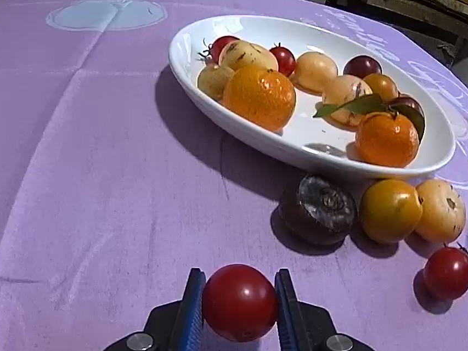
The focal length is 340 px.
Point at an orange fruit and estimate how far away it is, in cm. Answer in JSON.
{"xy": [261, 95], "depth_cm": 19.8}
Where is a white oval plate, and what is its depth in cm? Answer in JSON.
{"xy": [325, 142], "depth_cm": 23.9}
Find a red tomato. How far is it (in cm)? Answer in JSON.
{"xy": [240, 303], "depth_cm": 10.4}
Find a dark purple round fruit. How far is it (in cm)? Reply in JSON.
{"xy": [362, 66], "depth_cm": 29.4}
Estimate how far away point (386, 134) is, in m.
0.21
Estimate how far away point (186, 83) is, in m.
0.20
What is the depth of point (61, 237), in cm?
15.2
